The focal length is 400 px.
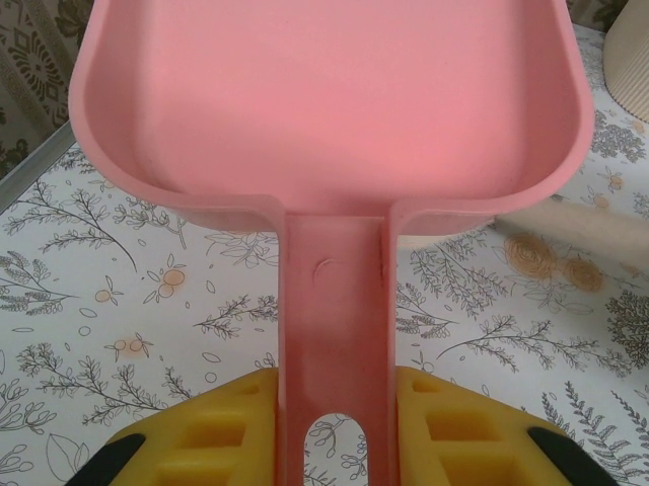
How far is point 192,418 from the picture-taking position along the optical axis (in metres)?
0.069

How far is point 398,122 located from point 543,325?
0.207m

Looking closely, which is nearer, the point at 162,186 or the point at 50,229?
the point at 162,186

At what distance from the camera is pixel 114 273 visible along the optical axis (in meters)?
0.250

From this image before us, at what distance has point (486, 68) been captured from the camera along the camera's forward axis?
132 mm

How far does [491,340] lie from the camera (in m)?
0.255

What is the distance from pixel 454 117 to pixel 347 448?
0.176 meters

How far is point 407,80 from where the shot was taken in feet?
0.427

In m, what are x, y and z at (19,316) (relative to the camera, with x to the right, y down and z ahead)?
(-0.181, 0.043, 0.230)

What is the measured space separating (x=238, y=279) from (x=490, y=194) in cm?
17.7

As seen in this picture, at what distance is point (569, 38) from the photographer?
0.113 metres

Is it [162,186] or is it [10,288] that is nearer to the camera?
[162,186]

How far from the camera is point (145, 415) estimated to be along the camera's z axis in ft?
0.690

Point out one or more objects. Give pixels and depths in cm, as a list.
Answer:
- pink dustpan [335, 101]: 12.9 cm

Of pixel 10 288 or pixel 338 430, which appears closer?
pixel 338 430

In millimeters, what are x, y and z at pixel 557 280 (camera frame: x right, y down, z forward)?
(167, 27, 286)

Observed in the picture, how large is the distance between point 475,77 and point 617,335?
0.234 m

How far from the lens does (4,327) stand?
0.226 metres
